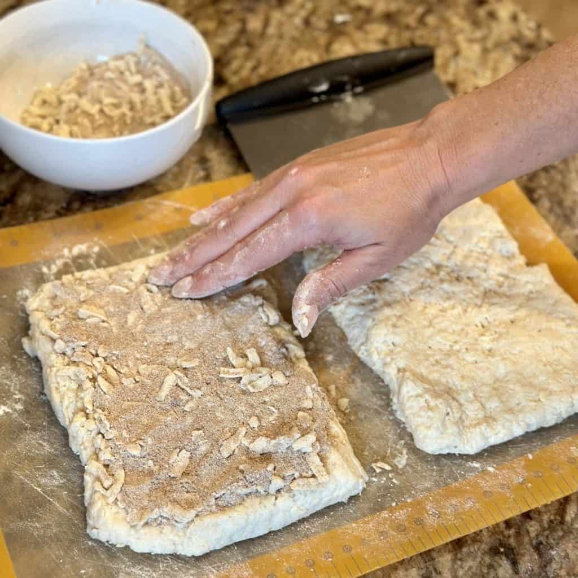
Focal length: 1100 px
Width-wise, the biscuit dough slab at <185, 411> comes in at 161 millimetres.
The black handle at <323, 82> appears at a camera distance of 767 millimetres.
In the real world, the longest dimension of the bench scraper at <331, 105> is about 148 millimetres.
